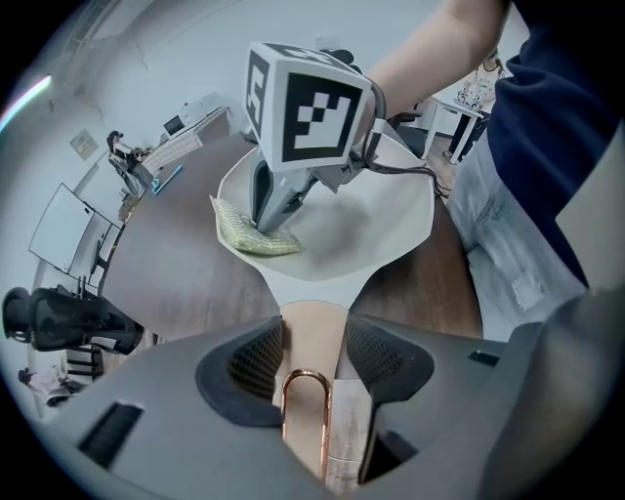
(1) By what amount is pixel x=423, y=203 deeper than pixel x=327, y=327 in mm?
Solution: 64 mm
(2) Camera distance of pixel x=294, y=197 in mm?
Solution: 154 mm
(3) distance camera pixel x=304, y=149
Use mm.
Solution: 86 mm
(4) how far between pixel x=182, y=203 and pixel x=294, y=197
Use mm.
Solution: 473 mm
